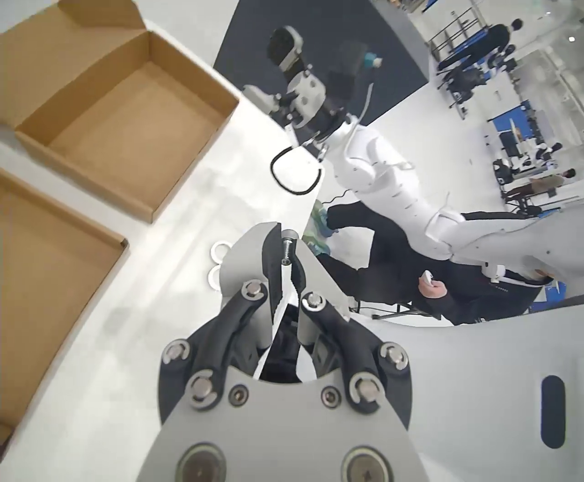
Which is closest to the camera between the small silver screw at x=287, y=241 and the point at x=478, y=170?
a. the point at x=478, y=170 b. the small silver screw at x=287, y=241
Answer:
b. the small silver screw at x=287, y=241
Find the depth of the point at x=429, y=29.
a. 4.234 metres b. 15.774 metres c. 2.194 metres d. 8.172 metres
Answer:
a. 4.234 metres
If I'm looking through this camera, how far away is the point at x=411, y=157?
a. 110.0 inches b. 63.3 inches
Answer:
a. 110.0 inches
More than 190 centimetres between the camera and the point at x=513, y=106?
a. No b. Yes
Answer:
b. Yes
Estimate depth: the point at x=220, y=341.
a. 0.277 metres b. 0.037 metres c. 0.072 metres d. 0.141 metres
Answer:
c. 0.072 metres
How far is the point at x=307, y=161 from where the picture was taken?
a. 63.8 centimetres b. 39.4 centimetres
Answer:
a. 63.8 centimetres
